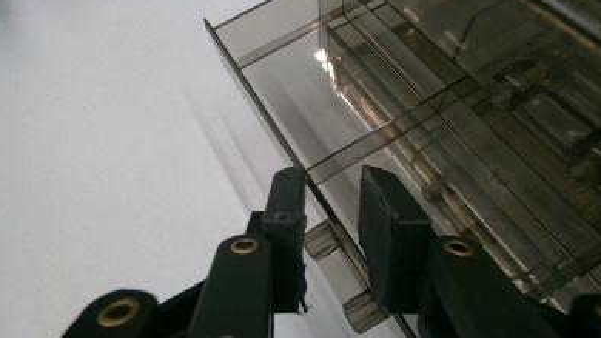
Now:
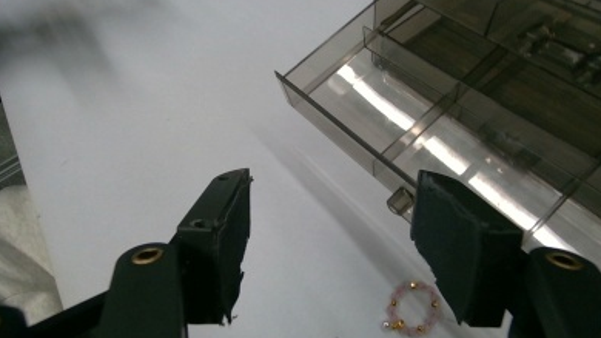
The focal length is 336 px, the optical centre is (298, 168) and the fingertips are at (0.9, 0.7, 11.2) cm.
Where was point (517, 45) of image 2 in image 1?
[490, 89]
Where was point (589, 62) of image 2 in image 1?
[595, 146]
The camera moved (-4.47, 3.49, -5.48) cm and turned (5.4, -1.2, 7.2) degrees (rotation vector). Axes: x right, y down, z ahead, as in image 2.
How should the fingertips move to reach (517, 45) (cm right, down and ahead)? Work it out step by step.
Match in image 1: (490, 89)
Lens distortion: small
Corrected for the turn = (490, 89) rotated by (-5.4, 1.2, -7.2) degrees = (486, 97)
Shift in y = 97 - 45 = 52 px
Pixels from centre = 97 - 168 = -71 px
Depth = (focal length × move down - pixels from centre × move ahead) / shift = (336 × 3.49 - (-71) × (-5.48)) / 52 = (1172.64 - 389.08) / 52 = 783.56 / 52 = 15.1 cm
Right of the camera = (x - centre x) × depth / focal length = (517 - 298) × 15.1 / 336 = 9.8 cm
Down from the camera = (y - centre y) × depth / focal length = (45 - 168) × 15.1 / 336 = -5.5 cm
From the fingertips = (right, down, depth) - fingertips = (9.8, -5.5, 15.1) - (0.9, 0.7, 11.2) = (8.9, -6.2, 3.9) cm
Between the fingers? no
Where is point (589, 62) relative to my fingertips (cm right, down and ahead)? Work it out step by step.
Match in image 1: (595, 146)
Lens distortion: small
Corrected for the turn = (595, 146) rotated by (-5.4, 1.2, -7.2) degrees = (602, 140)
Shift in y = 140 - 62 = 78 px
Pixels from centre = 140 - 168 = -28 px
Depth = (focal length × move down - pixels from centre × move ahead) / shift = (336 × 3.49 - (-28) × (-5.48)) / 78 = (1172.64 - 153.44) / 78 = 1019.2 / 78 = 13.1 cm
Right of the camera ≈ 11.5 cm
Down from the camera ≈ -4.2 cm
From the fingertips = (right, down, depth) - fingertips = (11.5, -4.2, 13.1) - (0.9, 0.7, 11.2) = (10.6, -4.9, 1.9) cm
Between the fingers? no
